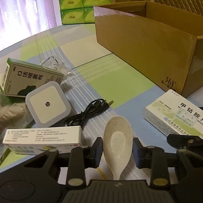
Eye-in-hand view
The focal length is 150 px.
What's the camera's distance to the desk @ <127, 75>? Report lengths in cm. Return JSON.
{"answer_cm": 31.8}
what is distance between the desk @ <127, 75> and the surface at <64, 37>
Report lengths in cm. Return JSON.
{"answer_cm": 35.7}
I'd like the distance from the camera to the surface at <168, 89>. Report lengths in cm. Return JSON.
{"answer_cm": 25.4}
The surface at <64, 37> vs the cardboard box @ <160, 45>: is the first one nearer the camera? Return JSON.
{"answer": false}
